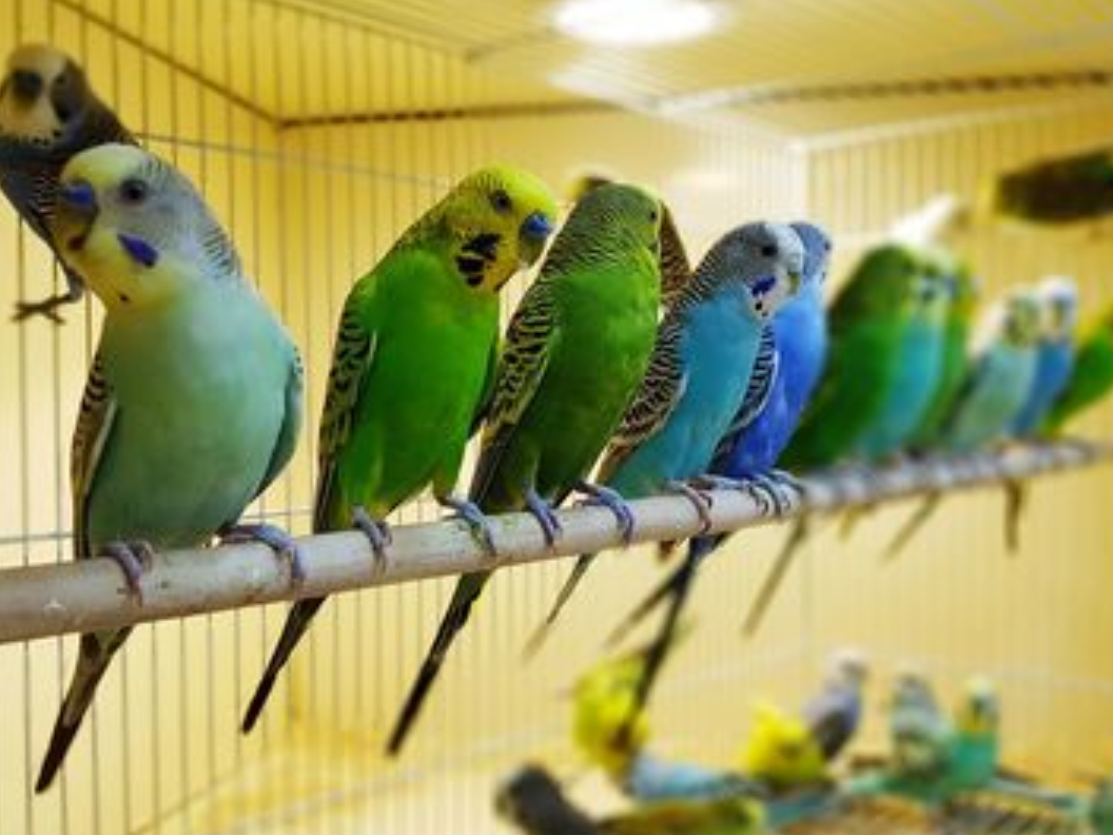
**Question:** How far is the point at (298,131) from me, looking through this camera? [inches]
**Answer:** 20.4 in.

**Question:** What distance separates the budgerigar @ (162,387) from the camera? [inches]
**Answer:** 18.1 in.

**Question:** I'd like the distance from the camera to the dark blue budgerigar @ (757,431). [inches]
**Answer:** 24.3 in.

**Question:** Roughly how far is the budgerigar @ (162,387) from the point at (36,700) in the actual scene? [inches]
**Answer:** 4.1 in.

